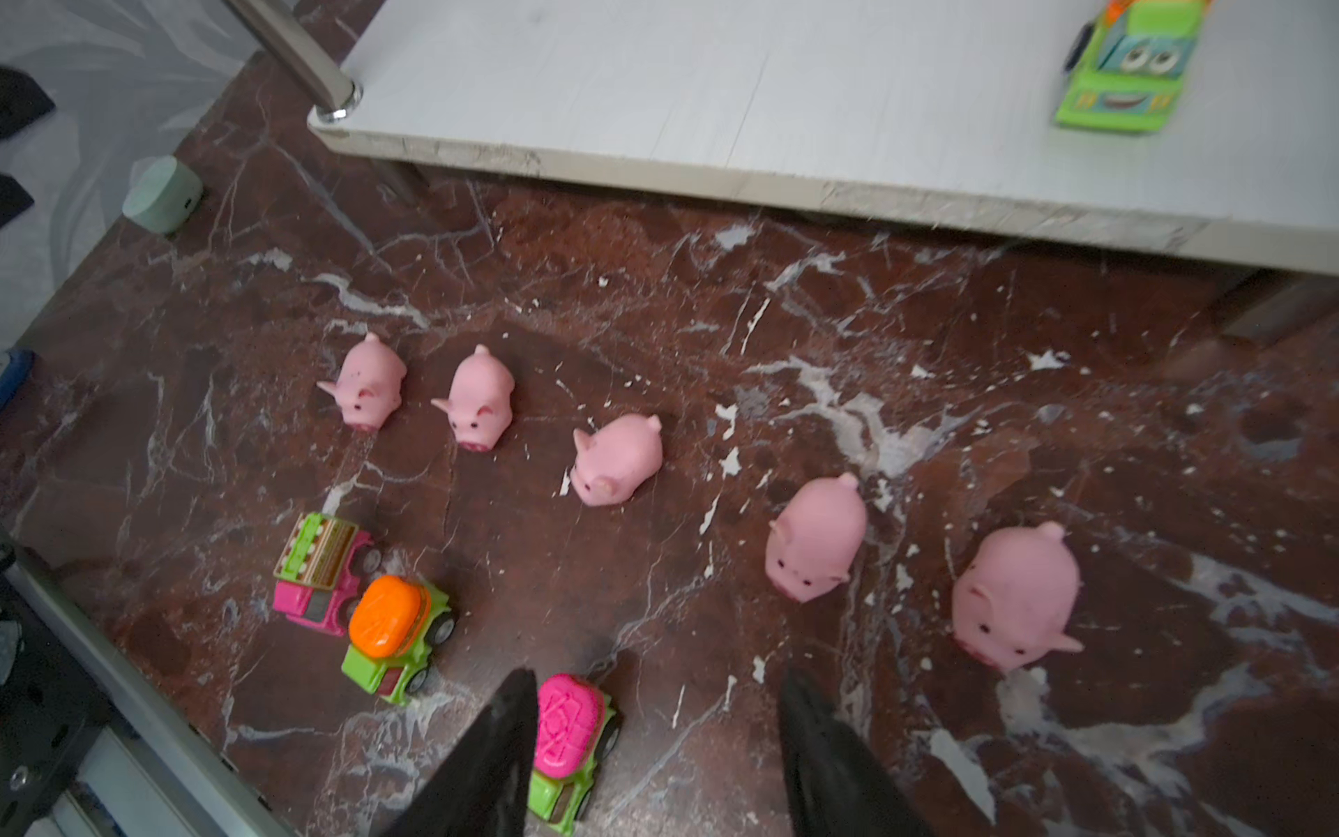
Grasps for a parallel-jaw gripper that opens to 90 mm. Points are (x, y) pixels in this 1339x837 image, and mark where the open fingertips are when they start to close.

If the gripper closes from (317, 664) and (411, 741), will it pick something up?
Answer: No

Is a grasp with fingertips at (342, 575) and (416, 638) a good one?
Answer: No

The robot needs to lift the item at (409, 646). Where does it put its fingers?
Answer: [[399, 559], [480, 622]]

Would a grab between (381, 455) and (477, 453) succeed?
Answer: No

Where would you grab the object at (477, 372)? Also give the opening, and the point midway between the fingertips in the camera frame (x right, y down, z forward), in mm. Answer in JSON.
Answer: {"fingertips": [[472, 486], [506, 331]], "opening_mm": 85, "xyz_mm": [-88, -9, 256]}

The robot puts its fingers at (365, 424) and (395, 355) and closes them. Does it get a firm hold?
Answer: No

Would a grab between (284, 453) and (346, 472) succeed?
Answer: No

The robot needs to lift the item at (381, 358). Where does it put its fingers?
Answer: [[352, 443], [405, 338]]

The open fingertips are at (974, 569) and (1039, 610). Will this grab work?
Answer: No

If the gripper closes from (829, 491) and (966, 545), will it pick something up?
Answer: No

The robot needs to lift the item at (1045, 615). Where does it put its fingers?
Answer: [[924, 561], [1085, 628]]

